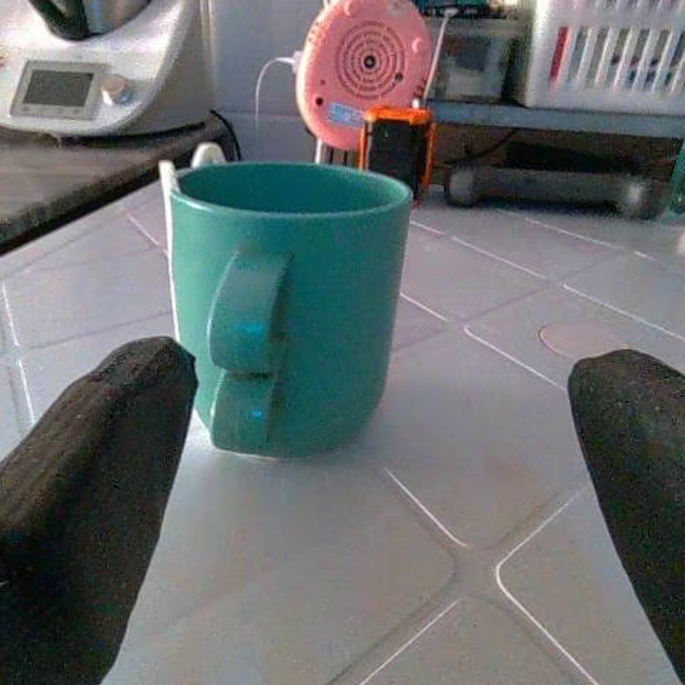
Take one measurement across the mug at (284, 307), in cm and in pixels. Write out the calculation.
True size: about 7.4 cm
Opposite edges: (170, 291), (394, 323)
Size in the image = sqrt((394 - 170)^2 + (323 - 291)^2) = 226 px
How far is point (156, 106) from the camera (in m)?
0.739
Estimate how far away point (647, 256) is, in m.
0.443
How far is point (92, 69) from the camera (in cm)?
73.2
